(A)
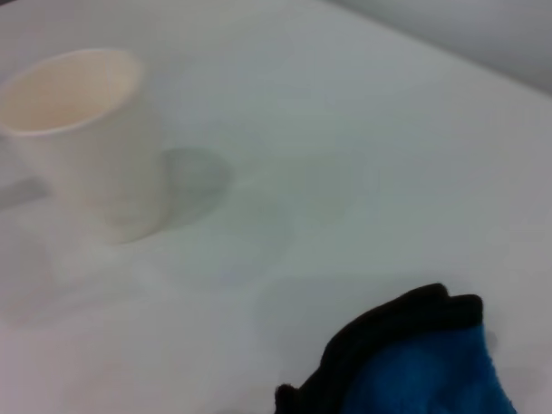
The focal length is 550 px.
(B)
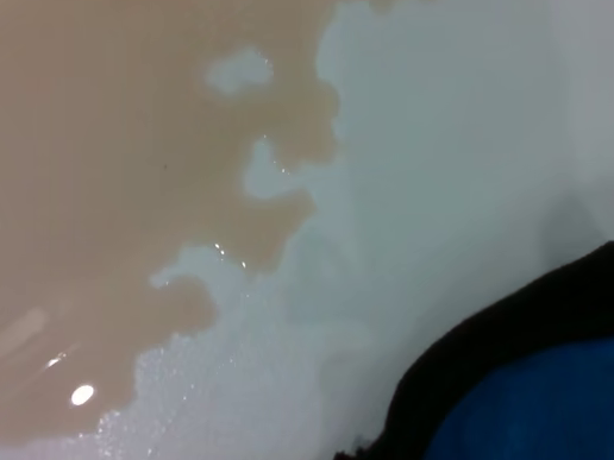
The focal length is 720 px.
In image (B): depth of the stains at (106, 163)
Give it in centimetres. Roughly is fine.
The camera sees the stains at (106, 163) at a depth of 18 centimetres.
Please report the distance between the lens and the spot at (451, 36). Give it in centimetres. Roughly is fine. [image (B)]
The camera sees the spot at (451, 36) at a depth of 18 centimetres.
